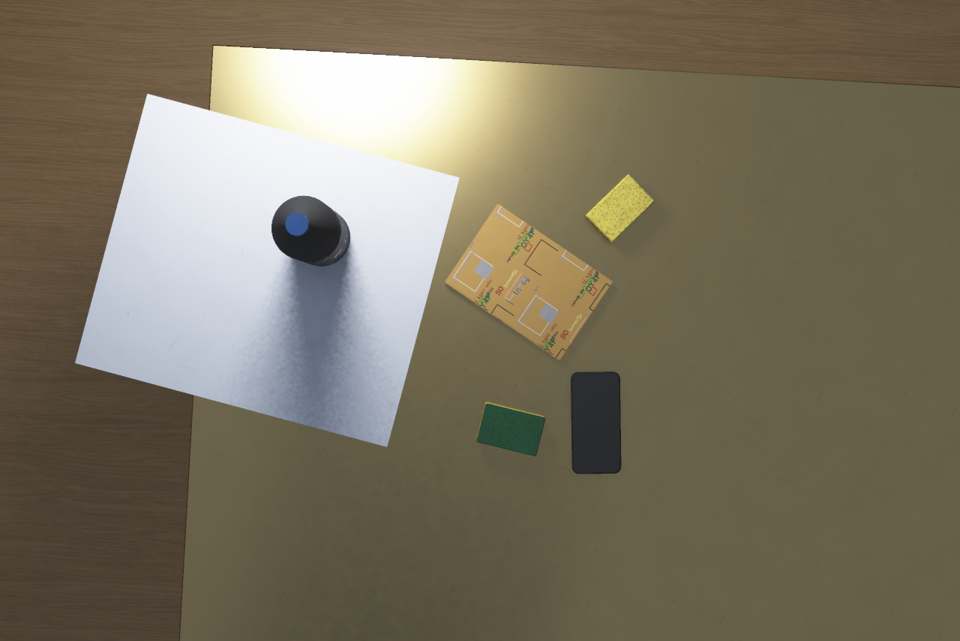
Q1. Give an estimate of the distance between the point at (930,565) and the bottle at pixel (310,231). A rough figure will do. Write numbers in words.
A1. Four feet.

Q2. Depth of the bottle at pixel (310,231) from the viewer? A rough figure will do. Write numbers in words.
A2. Seven feet.

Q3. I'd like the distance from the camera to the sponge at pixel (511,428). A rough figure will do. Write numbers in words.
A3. Seven feet.

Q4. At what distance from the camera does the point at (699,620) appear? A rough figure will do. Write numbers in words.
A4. Eight feet.

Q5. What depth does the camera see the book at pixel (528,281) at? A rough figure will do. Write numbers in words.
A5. Eight feet.

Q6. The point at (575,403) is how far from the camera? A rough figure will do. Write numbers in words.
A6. Eight feet.

